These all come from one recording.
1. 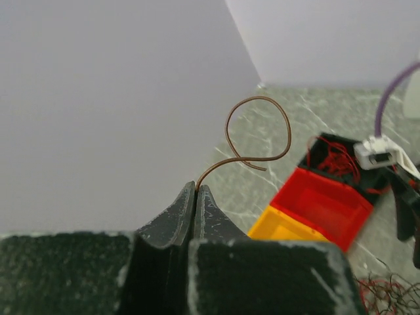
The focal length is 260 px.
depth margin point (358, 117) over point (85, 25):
5 in
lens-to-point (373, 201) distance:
21 in
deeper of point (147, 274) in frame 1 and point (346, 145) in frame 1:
point (346, 145) in frame 1
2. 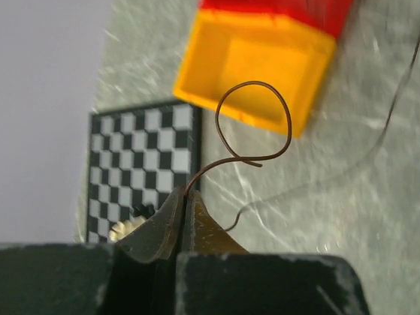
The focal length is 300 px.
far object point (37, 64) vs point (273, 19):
point (37, 64)
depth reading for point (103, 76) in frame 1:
26 in
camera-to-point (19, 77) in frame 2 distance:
22 in
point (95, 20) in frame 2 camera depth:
26 in
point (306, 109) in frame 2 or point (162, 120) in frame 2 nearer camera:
point (306, 109) in frame 2
